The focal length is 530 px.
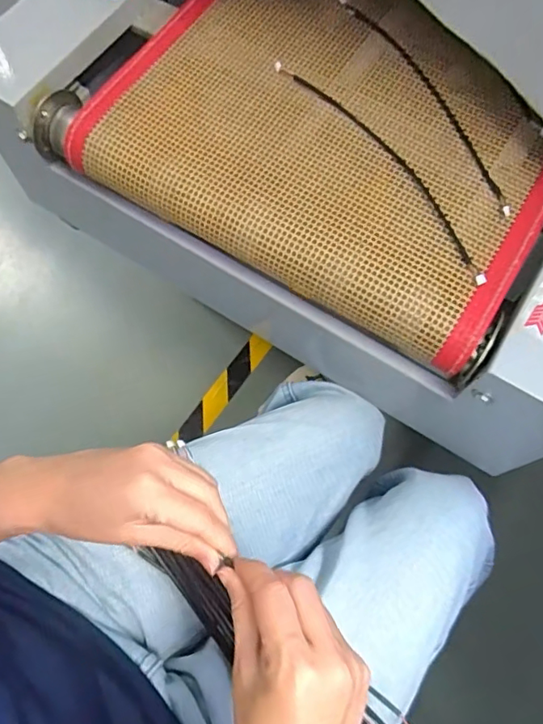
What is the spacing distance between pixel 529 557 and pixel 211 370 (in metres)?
0.690

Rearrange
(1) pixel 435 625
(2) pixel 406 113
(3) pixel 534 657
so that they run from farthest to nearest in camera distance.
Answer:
1. (3) pixel 534 657
2. (2) pixel 406 113
3. (1) pixel 435 625

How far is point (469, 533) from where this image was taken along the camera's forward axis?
1.563 ft

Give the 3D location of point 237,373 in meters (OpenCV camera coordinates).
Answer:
(-0.065, 0.022, 1.005)

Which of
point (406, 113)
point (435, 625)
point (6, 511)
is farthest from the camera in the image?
point (406, 113)

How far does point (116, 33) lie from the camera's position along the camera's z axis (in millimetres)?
525

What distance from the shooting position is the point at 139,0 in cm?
52.5

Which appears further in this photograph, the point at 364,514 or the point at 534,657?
the point at 534,657

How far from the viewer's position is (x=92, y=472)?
11.74 inches

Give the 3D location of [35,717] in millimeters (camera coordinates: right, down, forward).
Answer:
(-126, 189, 284)

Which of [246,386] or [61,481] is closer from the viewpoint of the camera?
[61,481]

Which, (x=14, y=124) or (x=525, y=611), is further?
(x=525, y=611)

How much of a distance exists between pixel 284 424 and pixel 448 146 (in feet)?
0.958

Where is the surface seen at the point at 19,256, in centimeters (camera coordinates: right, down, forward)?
(-54.2, -22.7, 115.1)

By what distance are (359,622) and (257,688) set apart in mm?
186

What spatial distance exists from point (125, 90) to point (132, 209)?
0.103 metres

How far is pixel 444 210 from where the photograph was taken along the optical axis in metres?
0.444

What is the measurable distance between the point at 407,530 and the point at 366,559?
0.152 feet

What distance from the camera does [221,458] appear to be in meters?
0.472

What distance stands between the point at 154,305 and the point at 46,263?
0.286 m

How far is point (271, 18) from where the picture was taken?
511 mm

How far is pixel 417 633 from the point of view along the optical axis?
0.425 meters

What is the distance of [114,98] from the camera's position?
1.581ft
